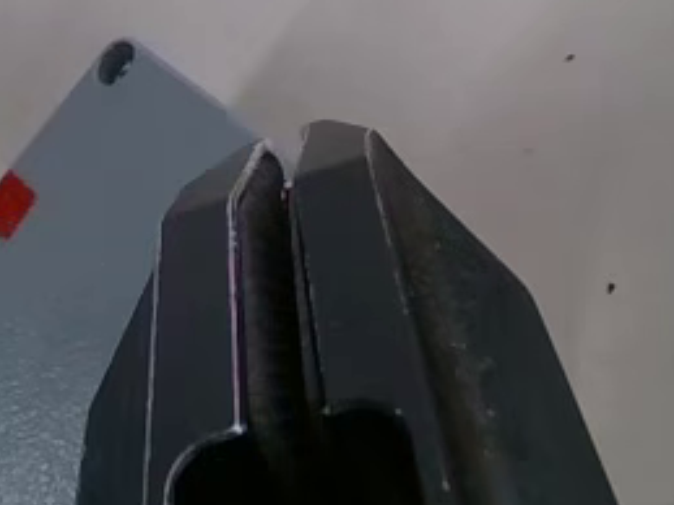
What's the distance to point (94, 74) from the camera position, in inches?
5.8 in

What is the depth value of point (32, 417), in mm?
128 mm

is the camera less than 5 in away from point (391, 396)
yes

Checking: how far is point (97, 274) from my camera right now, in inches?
5.3 in

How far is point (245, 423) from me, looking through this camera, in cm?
6.5 cm

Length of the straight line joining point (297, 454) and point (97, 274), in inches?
2.9 in

